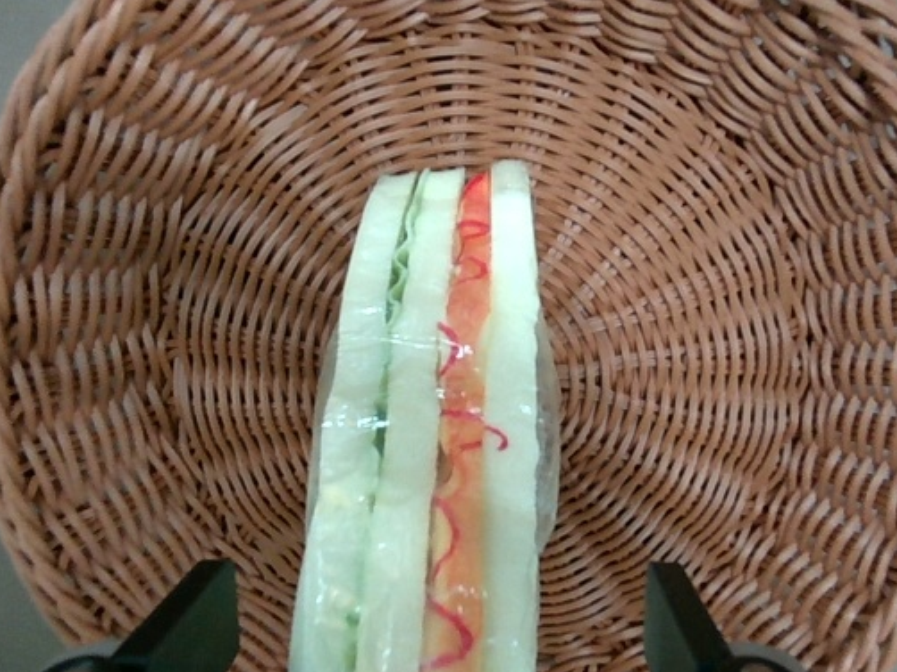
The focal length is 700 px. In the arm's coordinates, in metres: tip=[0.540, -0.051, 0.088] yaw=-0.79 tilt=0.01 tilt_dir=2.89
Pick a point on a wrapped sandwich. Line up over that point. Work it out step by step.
Wrapped sandwich: pixel (426, 485)
Spot straight below the gripper: (446, 572)
Gap right in the picture ≈ -0.004 m
Gap up in the picture ≈ 0.026 m
Picture right, in the arm's axes = (cos(yaw), sin(yaw)) = (cos(-0.79), sin(-0.79)) = (0.704, -0.710)
Picture up, in the arm's axes = (-sin(yaw), cos(yaw)) = (0.710, 0.704)
Move = gap right × picture right + gap up × picture up = -0.004 × (0.704, -0.710) + 0.026 × (0.710, 0.704) = (0.016, 0.021) m
Goal = tip + move = (0.540, -0.051) + (0.016, 0.021) = (0.556, -0.030) m
Length of the move = √(0.016² + 0.021²) = 0.026 m
Lined up before the move (within 0.02 m)? 0.026 ≥ 0.02, so no
